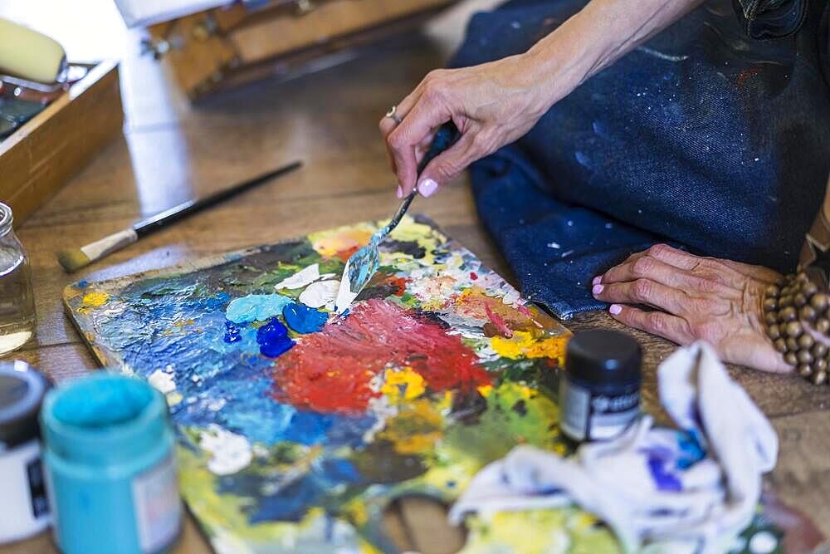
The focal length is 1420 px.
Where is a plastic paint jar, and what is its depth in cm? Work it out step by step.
Location: (599, 384)
Edge pixels: (588, 439), (611, 330)
Span in the image = sqrt((611 - 588)**2 + (439 - 330)**2) = 111 px
Real span ~ 7.1 cm
Depth = focal length * real span / span in the image = 1420 * 7.1 / 111 = 90.8 cm
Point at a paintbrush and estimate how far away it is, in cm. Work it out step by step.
Location: (158, 223)
Edge pixels: (61, 264), (300, 161)
Span in the image = sqrt((300 - 61)**2 + (264 - 161)**2) = 260 px
Real span ~ 22.5 cm
Depth = focal length * real span / span in the image = 1420 * 22.5 / 260 = 122.9 cm
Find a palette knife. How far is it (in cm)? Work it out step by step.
Location: (369, 252)
Edge pixels: (334, 309), (452, 123)
Span in the image = sqrt((452 - 334)**2 + (309 - 123)**2) = 220 px
Real span ~ 17.7 cm
Depth = focal length * real span / span in the image = 1420 * 17.7 / 220 = 114.2 cm
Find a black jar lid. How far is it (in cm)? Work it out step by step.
Location: (603, 358)
Edge pixels: (566, 354), (640, 361)
Span in the image = sqrt((640 - 566)**2 + (361 - 354)**2) = 74 px
Real span ~ 4.7 cm
Depth = focal length * real span / span in the image = 1420 * 4.7 / 74 = 90.2 cm
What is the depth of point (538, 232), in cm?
121.4
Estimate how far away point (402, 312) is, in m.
1.090
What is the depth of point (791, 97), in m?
1.121
